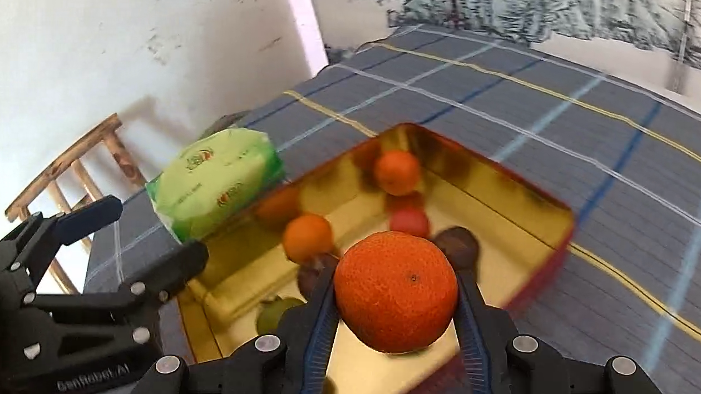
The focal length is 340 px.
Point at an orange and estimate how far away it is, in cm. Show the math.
Pixel: (394, 282)
Opposite edges: (336, 298), (457, 285)
Apparent size = sqrt((457 - 336)^2 + (298 - 285)^2) = 122 px
Physical size: about 3.7 cm
Depth = focal length * physical size / apparent size = 340 * 3.7 / 122 = 10.3 cm
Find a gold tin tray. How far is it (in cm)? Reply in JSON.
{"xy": [521, 227], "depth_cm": 25.2}
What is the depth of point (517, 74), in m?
0.462
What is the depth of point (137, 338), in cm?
8.8
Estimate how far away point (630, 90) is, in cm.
39.7
